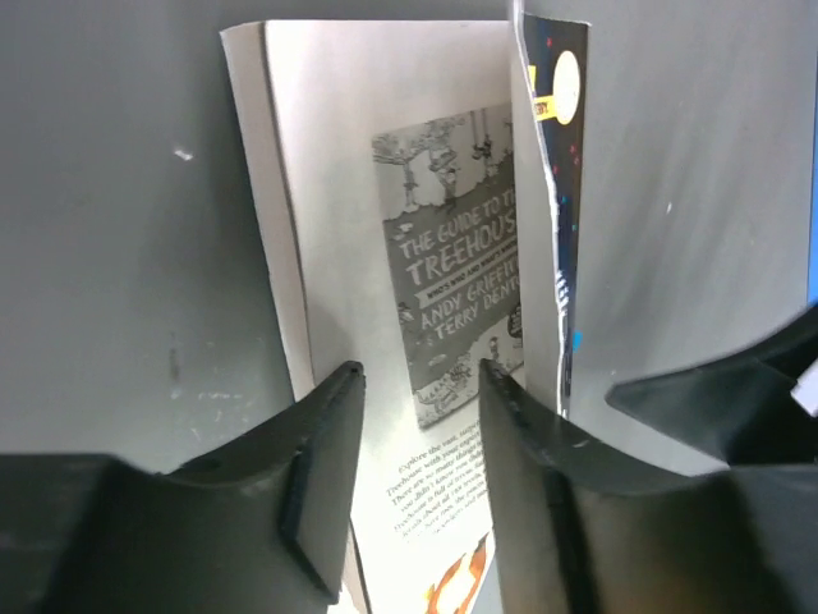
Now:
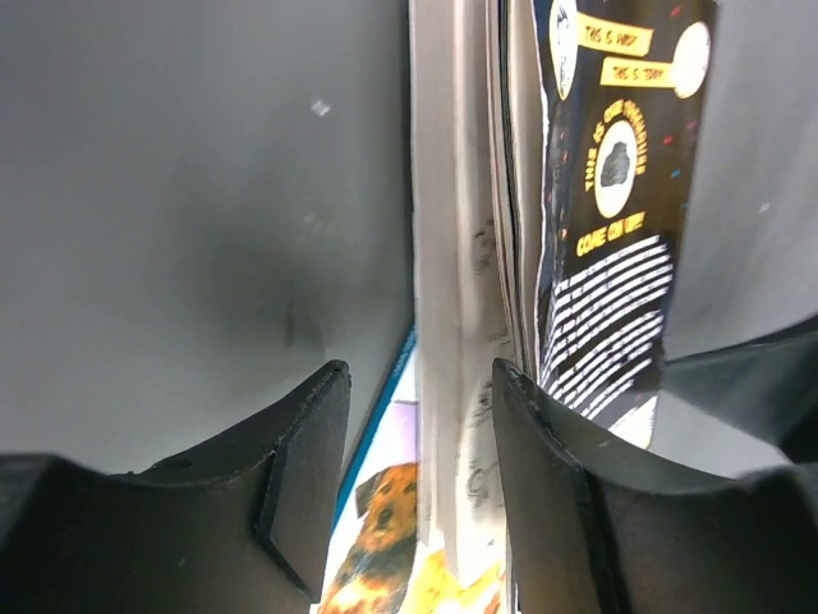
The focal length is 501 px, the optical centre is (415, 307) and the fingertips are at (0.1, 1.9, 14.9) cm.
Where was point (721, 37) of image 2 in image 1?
[593, 56]
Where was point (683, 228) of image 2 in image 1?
[576, 248]
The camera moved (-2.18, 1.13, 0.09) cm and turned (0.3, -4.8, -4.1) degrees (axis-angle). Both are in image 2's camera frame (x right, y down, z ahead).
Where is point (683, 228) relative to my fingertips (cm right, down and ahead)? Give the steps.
In image 1: (576, 248)
Lens distortion: small
Without the rotation = (576, 248) rotated by (-0.3, 4.8, 4.1) degrees = (627, 262)
Parallax in x = 627 - 683 = -56 px
Pixels from centre = 627 - 415 = 212 px
Depth = (focal length * move right - pixels from centre * move ahead) / parallax = (501 * (-2.18) - 212 * 0.09) / (-56) = (-1092.18 - 19.08) / (-56) = -1111.26 / (-56) = 19.8 cm
Right of the camera = (x - centre x) * depth / focal length = (683 - 415) * 19.8 / 501 = 10.6 cm
Down from the camera = (y - centre y) * depth / focal length = (228 - 307) * 19.8 / 501 = -3.1 cm
Offset = (right, down, depth) - fingertips = (10.6, -3.1, 19.8) - (0.1, 1.9, 14.9) = (10.5, -5.0, 4.9) cm
Is that point where the fingertips would close? no
